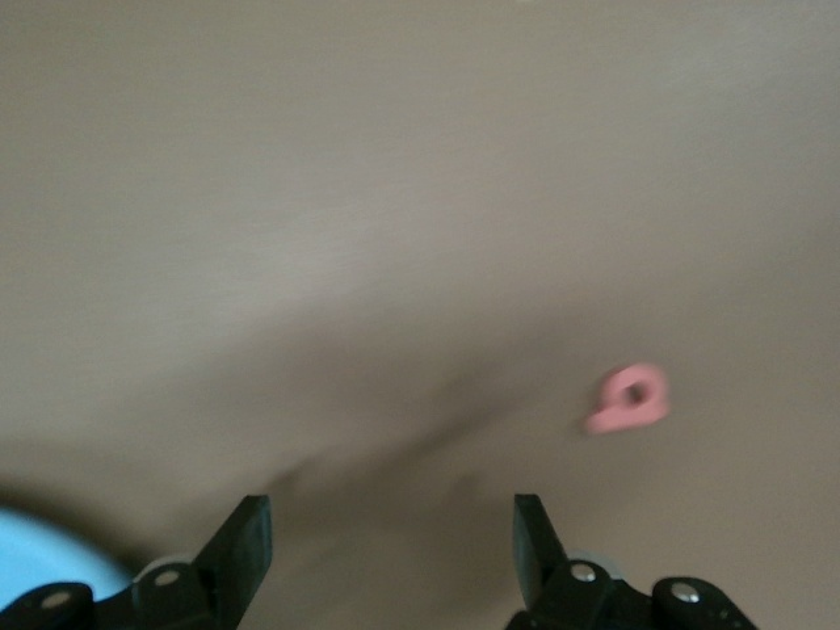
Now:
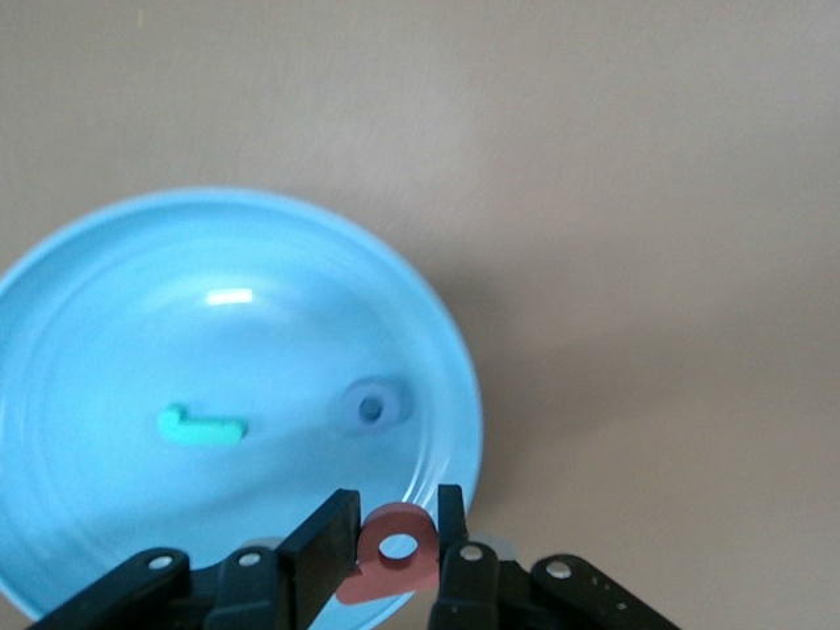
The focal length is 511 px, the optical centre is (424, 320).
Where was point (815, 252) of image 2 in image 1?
[592, 381]
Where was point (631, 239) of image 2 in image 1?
[361, 419]
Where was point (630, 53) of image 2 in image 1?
[306, 224]
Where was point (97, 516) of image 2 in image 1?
out of view
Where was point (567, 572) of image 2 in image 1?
on the gripper
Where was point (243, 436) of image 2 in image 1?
out of view
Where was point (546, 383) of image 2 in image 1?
[299, 603]
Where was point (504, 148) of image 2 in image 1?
[182, 358]
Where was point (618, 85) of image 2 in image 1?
[301, 261]
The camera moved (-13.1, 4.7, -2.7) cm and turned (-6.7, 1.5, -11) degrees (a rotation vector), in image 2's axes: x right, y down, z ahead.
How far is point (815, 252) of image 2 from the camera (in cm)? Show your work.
Match in image 1: (592, 381)
Lens distortion: small
Corrected for the turn = (592, 381) rotated by (6.7, -1.5, 11) degrees = (567, 350)
Shift in x = 567 − 815 = -248 px
Pixels from centre = 567 − 424 = 143 px
Depth = (focal length × move right − pixels from centre × move ahead) ÷ shift = (511 × (-13.1) − 143 × (-2.7)) ÷ (-248) = (-6694.1 − (-386.1)) ÷ (-248) = -6308 ÷ (-248) = 25.4 cm
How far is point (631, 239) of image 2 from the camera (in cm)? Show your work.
Match in image 1: (361, 419)
Lens distortion: small
Corrected for the turn = (361, 419) rotated by (6.7, -1.5, 11) degrees = (337, 344)
Shift in x = 337 − 631 = -294 px
Pixels from centre = 337 − 424 = -87 px
Depth = (focal length × move right − pixels from centre × move ahead) ÷ shift = (511 × (-13.1) − (-87) × (-2.7)) ÷ (-294) = (-6694.1 − 234.9) ÷ (-294) = -6929 ÷ (-294) = 23.6 cm
